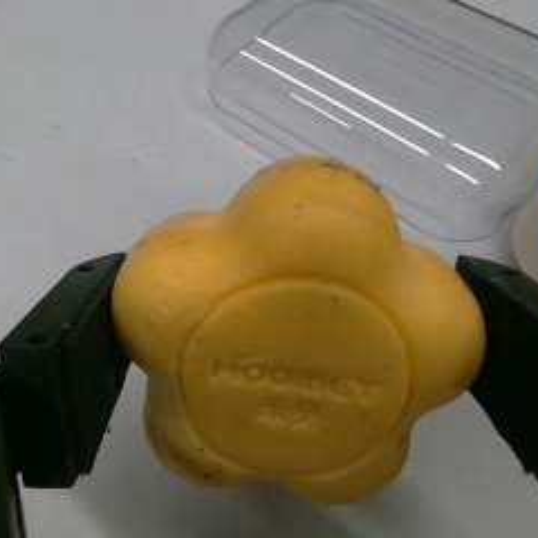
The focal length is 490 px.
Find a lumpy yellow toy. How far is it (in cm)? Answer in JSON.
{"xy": [299, 326], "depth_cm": 6.9}
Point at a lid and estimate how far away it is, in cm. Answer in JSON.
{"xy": [436, 95], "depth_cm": 20.2}
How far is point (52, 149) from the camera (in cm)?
18.4
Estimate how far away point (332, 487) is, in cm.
8.0
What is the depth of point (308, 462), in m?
0.078
